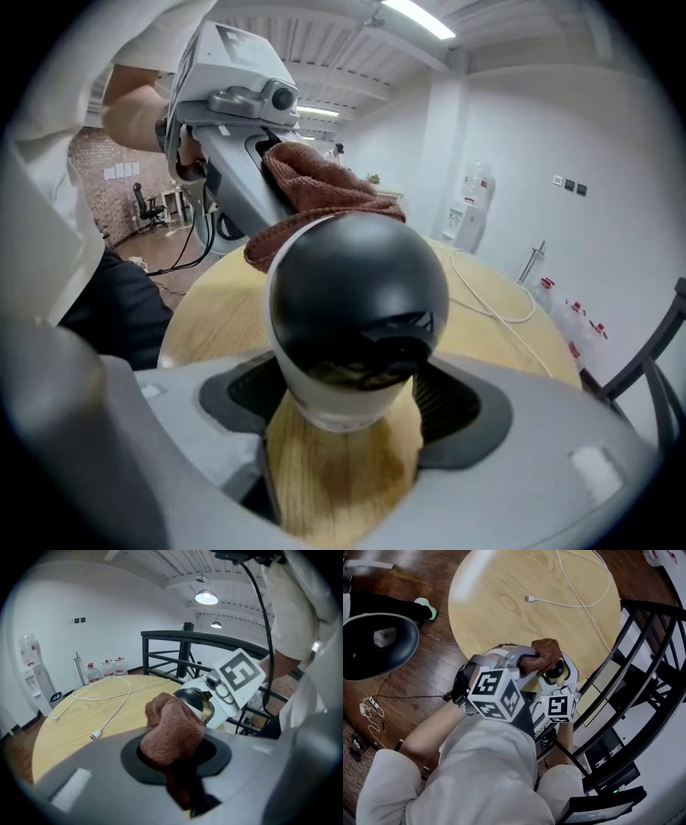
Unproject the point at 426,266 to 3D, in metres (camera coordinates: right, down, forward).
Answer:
(0.034, -0.003, 0.066)

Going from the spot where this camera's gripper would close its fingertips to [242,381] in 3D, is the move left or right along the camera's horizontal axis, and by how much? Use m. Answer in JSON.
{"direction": "left", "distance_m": 0.044}

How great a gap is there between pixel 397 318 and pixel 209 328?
0.176m

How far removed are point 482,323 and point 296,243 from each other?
23.2 centimetres

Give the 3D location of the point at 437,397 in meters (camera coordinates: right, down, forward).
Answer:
(0.050, 0.069, 0.070)

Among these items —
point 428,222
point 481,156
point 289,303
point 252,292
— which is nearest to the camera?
point 289,303

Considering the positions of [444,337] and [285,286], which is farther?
[444,337]

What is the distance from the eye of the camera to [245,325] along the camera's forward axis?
14.3 centimetres

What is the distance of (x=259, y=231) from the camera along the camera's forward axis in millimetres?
82

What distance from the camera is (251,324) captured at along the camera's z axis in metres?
0.146

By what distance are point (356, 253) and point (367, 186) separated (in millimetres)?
46

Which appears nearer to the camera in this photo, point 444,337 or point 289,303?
point 289,303

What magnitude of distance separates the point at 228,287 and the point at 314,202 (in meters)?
0.186

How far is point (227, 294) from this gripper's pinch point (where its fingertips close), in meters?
0.160

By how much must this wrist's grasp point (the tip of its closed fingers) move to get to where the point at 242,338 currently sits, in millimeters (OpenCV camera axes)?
(-90, 7, 24)

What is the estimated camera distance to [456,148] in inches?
52.39

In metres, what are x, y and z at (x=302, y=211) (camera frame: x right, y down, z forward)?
(-0.021, -0.028, 0.071)

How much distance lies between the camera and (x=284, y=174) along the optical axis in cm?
7.7

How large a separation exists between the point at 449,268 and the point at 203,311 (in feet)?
1.276

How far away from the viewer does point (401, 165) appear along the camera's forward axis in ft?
7.737

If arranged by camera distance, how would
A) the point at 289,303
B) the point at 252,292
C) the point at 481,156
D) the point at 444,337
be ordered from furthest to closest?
the point at 481,156, the point at 252,292, the point at 444,337, the point at 289,303

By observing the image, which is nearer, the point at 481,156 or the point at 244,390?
the point at 244,390

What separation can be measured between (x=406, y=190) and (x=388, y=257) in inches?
111.22

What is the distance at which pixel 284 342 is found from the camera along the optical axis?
0.207 ft

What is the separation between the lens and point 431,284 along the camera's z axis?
0.064m

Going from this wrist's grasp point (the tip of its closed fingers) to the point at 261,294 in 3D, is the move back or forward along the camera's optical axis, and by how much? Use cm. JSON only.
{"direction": "forward", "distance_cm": 8.1}

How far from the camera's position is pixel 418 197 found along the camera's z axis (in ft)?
6.400
